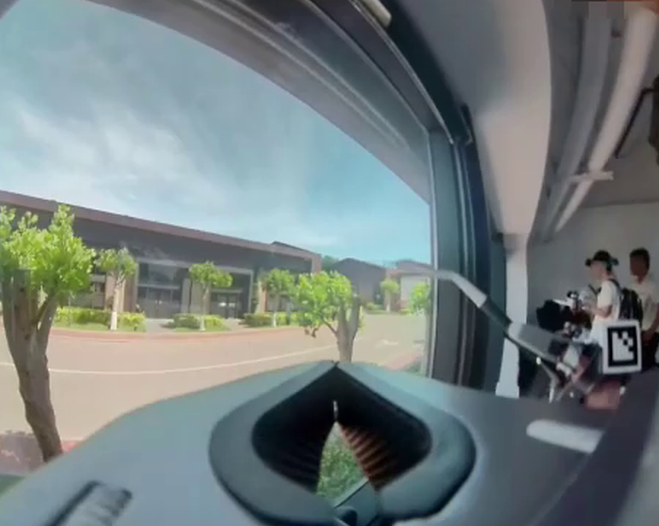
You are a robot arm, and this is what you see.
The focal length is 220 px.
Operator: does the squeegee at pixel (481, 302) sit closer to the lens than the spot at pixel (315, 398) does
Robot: no
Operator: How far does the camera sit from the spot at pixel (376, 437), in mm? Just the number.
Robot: 77
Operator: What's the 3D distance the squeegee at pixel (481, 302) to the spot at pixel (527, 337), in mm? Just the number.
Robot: 83
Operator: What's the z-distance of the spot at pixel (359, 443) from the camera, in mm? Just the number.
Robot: 89
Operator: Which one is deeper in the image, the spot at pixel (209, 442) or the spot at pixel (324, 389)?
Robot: spot at pixel (324, 389)
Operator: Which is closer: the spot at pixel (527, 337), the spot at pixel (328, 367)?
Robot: spot at pixel (328, 367)
